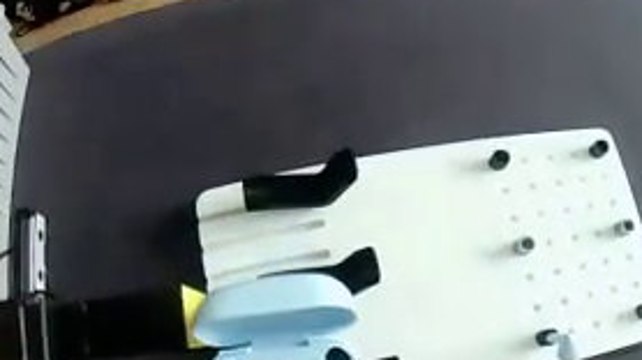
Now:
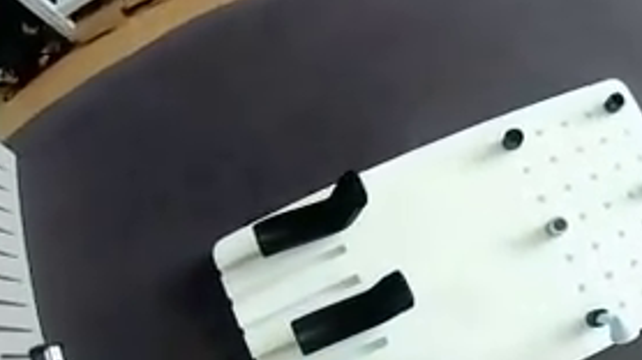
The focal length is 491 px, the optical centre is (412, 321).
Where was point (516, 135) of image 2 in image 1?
[502, 156]
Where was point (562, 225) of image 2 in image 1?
[529, 245]
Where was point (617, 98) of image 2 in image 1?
[602, 145]
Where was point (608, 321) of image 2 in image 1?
[558, 342]
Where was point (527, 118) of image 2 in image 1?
[516, 145]
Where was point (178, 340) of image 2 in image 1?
[141, 278]
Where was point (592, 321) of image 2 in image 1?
[541, 340]
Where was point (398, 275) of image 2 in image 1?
[370, 251]
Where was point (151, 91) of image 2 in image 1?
[175, 42]
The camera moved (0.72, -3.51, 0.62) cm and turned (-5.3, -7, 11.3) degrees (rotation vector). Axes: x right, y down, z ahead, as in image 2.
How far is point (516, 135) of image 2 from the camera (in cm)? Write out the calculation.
Same point in image 1: (502, 156)
Lens distortion: too large to triangulate
Depth ≈ 27.6 cm
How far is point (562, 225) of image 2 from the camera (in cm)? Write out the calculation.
Same point in image 1: (529, 245)
Lens distortion: too large to triangulate
Depth ≈ 27.5 cm
